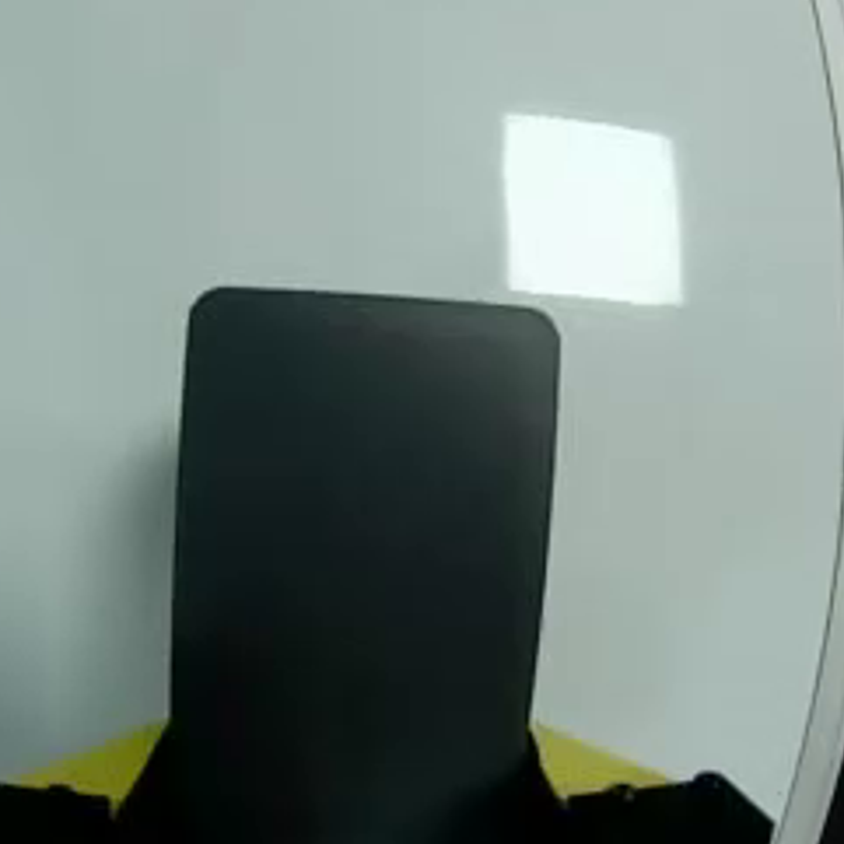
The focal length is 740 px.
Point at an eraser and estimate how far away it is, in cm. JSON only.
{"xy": [362, 649], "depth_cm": 8.9}
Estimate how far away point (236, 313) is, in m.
0.089
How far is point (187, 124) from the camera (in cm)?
15.9
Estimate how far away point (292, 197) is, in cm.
15.9
